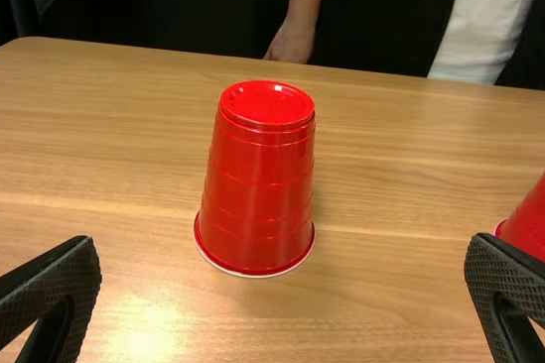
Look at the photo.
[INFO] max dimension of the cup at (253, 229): 0.13 m
